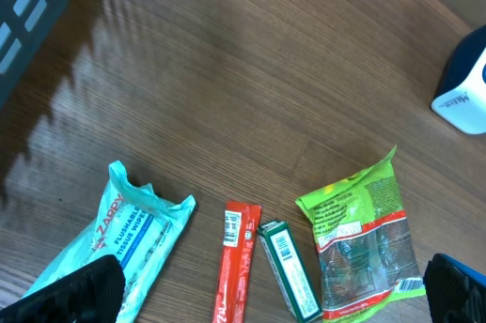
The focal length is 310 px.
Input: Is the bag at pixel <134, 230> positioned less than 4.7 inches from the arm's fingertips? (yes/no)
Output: no
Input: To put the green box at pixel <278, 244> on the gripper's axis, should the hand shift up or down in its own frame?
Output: down
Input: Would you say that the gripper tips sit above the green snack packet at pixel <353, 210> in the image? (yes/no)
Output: no
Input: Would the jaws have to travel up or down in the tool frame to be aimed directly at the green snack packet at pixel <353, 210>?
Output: down
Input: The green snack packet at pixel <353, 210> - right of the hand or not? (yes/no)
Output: yes
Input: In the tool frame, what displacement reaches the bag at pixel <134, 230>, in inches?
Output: left 4.4 inches, then down 3.2 inches, then forward 4.8 inches
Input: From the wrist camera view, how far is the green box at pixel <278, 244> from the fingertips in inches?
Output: 7.4 inches
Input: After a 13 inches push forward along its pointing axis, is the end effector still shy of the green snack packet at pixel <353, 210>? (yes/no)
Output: no
